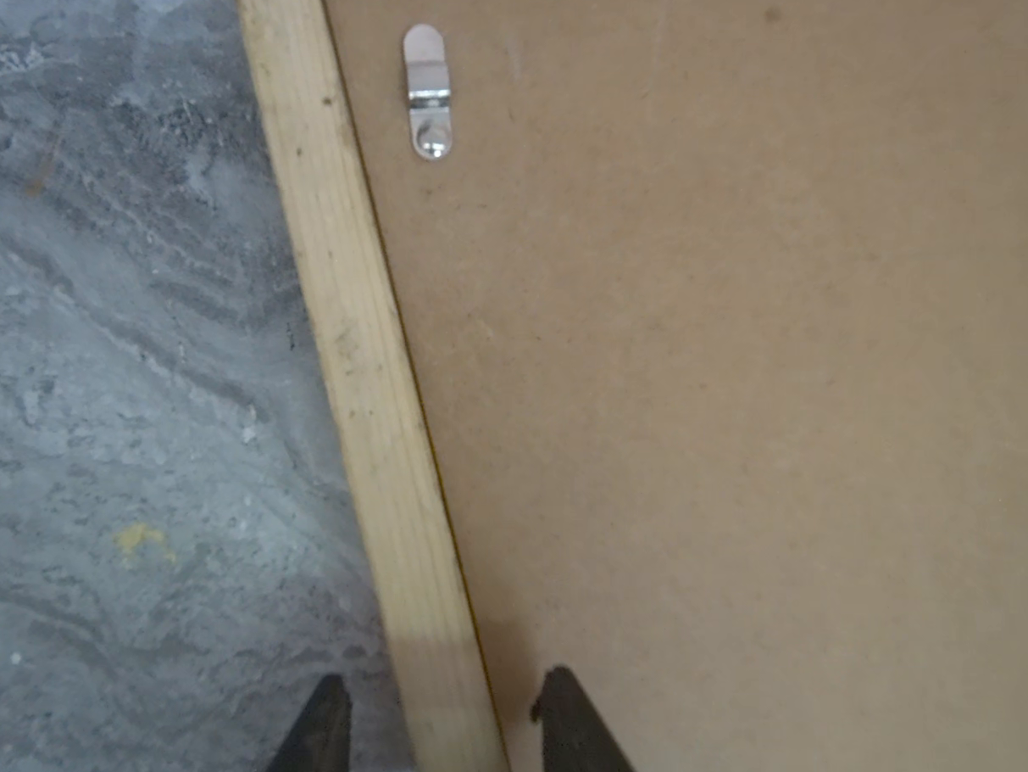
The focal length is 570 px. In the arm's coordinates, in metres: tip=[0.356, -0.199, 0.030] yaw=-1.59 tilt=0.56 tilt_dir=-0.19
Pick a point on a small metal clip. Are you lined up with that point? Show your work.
Small metal clip: at (424, 41)
Where the gripper would land: (438, 704)
Error right in the image ≈ -0.002 m
Error up in the image ≈ 0.112 m
Image right, in the arm's axes = (cos(yaw), sin(yaw)) = (cos(-1.59), sin(-1.59)) = (-0.019, -1.000)
Image up, in the arm's axes = (-sin(yaw), cos(yaw)) = (1.000, -0.019)
Move = error right * image right + error up * image up = -0.002 * (-0.019, -1.000) + 0.112 * (1.000, -0.019) = (0.112, 0.000) m
Goal = tip + move = (0.356, -0.199) + (0.112, 0.000) = (0.468, -0.199) m
Length of the move = sqrt(0.112^2 + 0.000^2) = 0.112 m
Lined up (within 0.02 m)? 0.112 >= 0.02, so no
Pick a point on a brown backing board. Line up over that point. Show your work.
Brown backing board: at (830, 265)
Where the gripper would land: (438, 704)
Error right in the image ≈ 0.081 m
Error up in the image ≈ 0.074 m
Image right, in the arm's axes = (cos(yaw), sin(yaw)) = (cos(-1.59), sin(-1.59)) = (-0.019, -1.000)
Image up, in the arm's axes = (-sin(yaw), cos(yaw)) = (1.000, -0.019)
Move = error right * image right + error up * image up = 0.081 * (-0.019, -1.000) + 0.074 * (1.000, -0.019) = (0.072, -0.082) m
Goal = tip + move = (0.356, -0.199) + (0.072, -0.082) = (0.428, -0.281) m
Length of the move = sqrt(0.072^2 + (-0.082)^2) = 0.109 m
Lined up before the move (within 0.02 m)? 0.109 >= 0.02, so no
